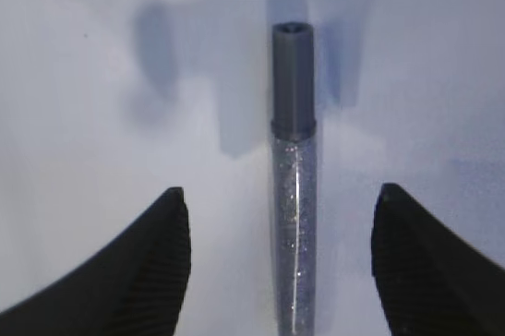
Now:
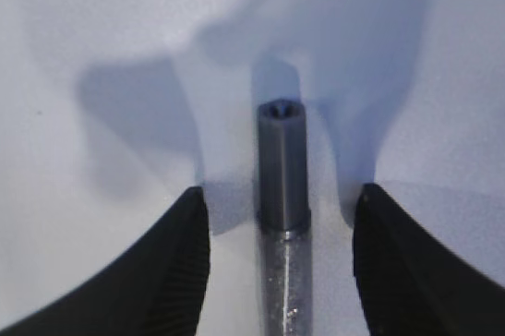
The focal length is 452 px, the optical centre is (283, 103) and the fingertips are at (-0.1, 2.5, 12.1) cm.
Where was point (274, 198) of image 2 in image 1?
[285, 104]
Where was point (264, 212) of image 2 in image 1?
[277, 119]
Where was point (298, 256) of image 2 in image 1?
[305, 157]
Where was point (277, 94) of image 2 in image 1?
[288, 18]
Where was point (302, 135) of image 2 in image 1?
[310, 48]
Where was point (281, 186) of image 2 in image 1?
[291, 93]
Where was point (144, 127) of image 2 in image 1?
[175, 50]
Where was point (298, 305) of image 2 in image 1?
[305, 203]
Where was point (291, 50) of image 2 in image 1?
out of view
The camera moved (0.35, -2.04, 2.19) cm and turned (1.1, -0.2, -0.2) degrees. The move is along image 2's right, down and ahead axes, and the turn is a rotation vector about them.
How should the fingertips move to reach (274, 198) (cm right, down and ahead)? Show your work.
In image 1: (285, 104)
Lens distortion: small
Corrected for the turn = (285, 104) rotated by (-1.1, 0.2, 0.2) degrees = (287, 113)
Parallax in y = 113 - 198 = -85 px
Pixels from centre = 113 - 103 = 10 px
Depth = (focal length * move down - pixels from centre * move ahead) / parallax = (452 * (-2.04) - 10 * 2.19) / (-85) = (-922.08 - 21.9) / (-85) = -943.98 / (-85) = 11.1 cm
Right of the camera = (x - centre x) * depth / focal length = (274 - 283) * 11.1 / 452 = -0.2 cm
Down from the camera = (y - centre y) * depth / focal length = (198 - 103) * 11.1 / 452 = 2.3 cm
Offset = (right, down, depth) - fingertips = (-0.2, 2.3, 11.1) - (-0.1, 2.5, 12.1) = (-0.1, -0.2, -1.0) cm
Between the fingers? yes
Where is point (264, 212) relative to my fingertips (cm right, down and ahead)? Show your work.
In image 1: (277, 119)
Lens distortion: small
Corrected for the turn = (277, 119) rotated by (-1.1, 0.2, 0.2) degrees = (279, 128)
Parallax in y = 128 - 212 = -84 px
Pixels from centre = 128 - 103 = 25 px
Depth = (focal length * move down - pixels from centre * move ahead) / parallax = (452 * (-2.04) - 25 * 2.19) / (-84) = (-922.08 - 54.75) / (-84) = -976.83 / (-84) = 11.6 cm
Right of the camera = (x - centre x) * depth / focal length = (264 - 283) * 11.6 / 452 = -0.5 cm
Down from the camera = (y - centre y) * depth / focal length = (212 - 103) * 11.6 / 452 = 2.8 cm
Offset = (right, down, depth) - fingertips = (-0.5, 2.8, 11.6) - (-0.1, 2.5, 12.1) = (-0.4, 0.3, -0.5) cm
Between the fingers? yes
